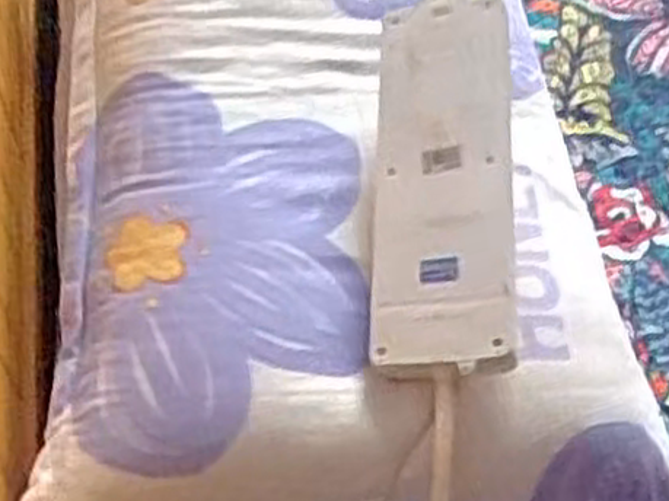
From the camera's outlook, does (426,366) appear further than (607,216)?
No

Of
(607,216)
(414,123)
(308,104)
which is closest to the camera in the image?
(414,123)

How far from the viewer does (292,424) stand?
26.47 inches

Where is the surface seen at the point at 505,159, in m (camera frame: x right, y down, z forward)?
(0.115, -0.061, 0.728)

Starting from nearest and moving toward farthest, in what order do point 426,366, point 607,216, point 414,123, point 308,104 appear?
point 426,366, point 414,123, point 308,104, point 607,216

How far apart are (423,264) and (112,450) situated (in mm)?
225

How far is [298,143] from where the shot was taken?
0.797m

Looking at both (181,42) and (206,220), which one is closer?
(206,220)

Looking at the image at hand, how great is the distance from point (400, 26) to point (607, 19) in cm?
45.5

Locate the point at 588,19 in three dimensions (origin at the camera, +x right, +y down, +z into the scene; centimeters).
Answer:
(27.4, -24.9, 116.5)

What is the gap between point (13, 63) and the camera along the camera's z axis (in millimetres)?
963

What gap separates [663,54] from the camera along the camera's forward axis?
3.719ft

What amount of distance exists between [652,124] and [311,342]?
530 mm

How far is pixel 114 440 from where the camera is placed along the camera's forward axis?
665 mm

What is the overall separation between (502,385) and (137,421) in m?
0.229

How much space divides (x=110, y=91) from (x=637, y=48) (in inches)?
23.00

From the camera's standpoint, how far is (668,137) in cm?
106.3

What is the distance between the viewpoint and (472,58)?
763 mm

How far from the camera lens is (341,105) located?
32.68 inches

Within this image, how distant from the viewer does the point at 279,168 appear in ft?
2.569

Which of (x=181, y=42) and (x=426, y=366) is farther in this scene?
(x=181, y=42)

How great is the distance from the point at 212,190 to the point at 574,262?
0.265 meters

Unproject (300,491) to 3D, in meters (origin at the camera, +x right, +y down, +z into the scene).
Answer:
(-0.020, 0.148, 0.669)
